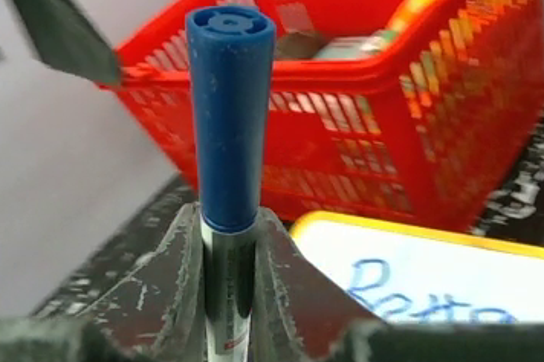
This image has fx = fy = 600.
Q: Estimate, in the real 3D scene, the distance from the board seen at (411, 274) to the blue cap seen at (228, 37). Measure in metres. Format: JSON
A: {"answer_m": 0.269}
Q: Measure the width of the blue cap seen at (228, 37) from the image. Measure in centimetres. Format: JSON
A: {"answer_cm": 1.1}
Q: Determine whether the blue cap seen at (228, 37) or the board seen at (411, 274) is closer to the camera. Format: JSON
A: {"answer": "blue cap"}
